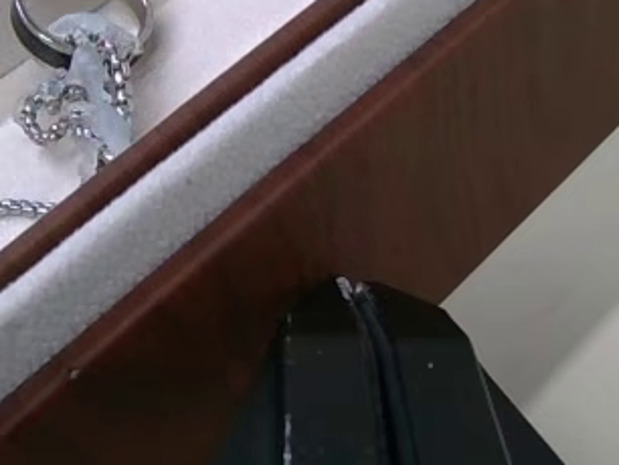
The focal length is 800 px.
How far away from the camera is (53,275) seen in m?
0.074

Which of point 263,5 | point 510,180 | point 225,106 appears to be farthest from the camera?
point 263,5

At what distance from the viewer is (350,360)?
78 mm

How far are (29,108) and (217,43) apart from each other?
3.4 centimetres

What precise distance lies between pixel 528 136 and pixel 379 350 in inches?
2.05

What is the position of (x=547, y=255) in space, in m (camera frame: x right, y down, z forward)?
(0.039, 0.004, 0.129)

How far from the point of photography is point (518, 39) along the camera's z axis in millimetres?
100

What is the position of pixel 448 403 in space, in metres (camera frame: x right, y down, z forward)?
(0.012, 0.015, 0.070)

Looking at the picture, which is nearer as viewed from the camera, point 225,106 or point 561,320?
point 225,106

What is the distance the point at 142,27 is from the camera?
0.140m

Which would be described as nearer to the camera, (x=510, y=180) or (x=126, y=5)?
(x=510, y=180)

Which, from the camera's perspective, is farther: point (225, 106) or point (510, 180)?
point (510, 180)

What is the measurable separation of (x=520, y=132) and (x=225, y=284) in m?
0.053

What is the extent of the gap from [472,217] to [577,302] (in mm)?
23

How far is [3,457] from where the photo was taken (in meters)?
0.076

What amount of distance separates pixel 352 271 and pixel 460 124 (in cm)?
2.3

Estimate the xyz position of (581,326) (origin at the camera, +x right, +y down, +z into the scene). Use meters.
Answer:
(0.042, 0.015, 0.122)

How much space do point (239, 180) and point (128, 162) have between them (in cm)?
1.2

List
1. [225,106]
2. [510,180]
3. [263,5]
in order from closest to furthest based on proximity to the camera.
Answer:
[225,106], [510,180], [263,5]

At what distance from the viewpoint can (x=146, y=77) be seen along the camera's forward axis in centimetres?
13.5

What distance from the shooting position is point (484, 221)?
0.122 m

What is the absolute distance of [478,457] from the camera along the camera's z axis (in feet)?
0.210

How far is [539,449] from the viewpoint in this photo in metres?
0.068
